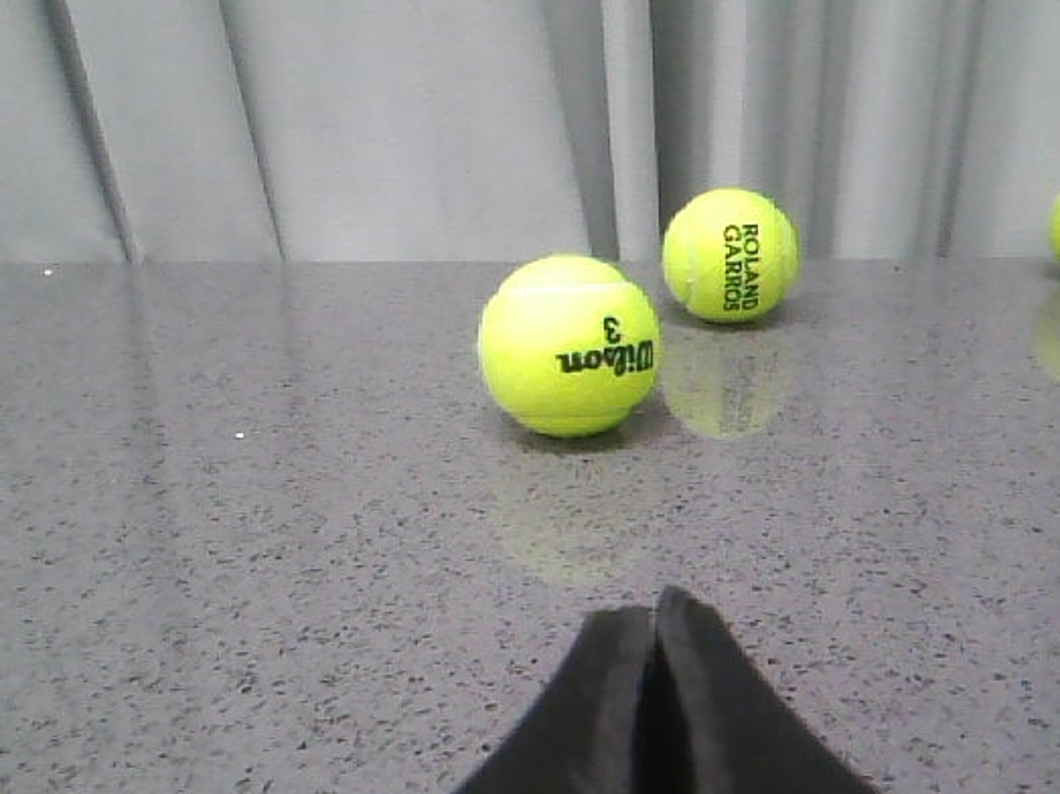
Any idea how wide the Wilson yellow-green tennis ball near (570,339) is? Tell me briefly.
=> About 6.5cm, judging by the image.
